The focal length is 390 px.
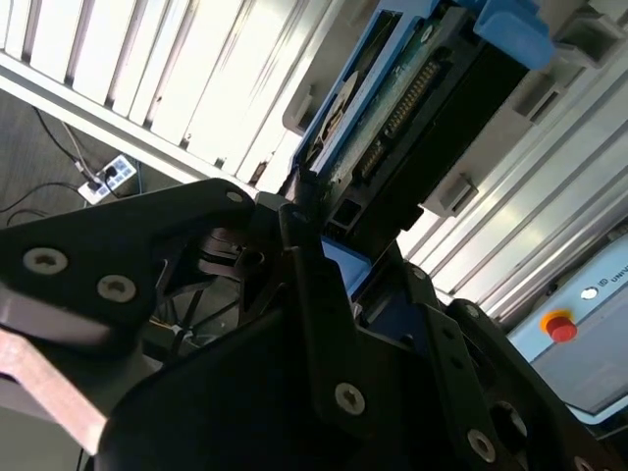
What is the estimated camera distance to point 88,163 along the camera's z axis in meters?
1.31

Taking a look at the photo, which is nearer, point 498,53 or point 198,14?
point 498,53

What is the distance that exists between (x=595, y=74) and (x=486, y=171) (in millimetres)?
123

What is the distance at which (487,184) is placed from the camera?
411 millimetres

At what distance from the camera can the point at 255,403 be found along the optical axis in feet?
0.21

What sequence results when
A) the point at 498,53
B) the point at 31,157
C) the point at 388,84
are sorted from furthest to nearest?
1. the point at 31,157
2. the point at 388,84
3. the point at 498,53

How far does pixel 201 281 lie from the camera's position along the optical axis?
10.6cm

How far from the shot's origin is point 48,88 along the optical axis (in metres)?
0.38

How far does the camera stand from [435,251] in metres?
0.46

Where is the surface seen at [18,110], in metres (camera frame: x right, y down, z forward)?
(-0.946, -0.397, 1.238)

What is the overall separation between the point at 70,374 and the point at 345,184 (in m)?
0.09

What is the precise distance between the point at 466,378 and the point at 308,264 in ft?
0.14

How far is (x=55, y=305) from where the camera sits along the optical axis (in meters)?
0.06

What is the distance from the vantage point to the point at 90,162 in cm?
131.2

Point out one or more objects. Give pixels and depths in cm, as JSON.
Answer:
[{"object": "red stop button", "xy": [559, 326], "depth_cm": 43.2}]

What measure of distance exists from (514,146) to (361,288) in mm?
331

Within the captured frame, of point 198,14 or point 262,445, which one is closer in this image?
point 262,445

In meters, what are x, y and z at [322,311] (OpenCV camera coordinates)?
(0.002, 0.016, 0.081)
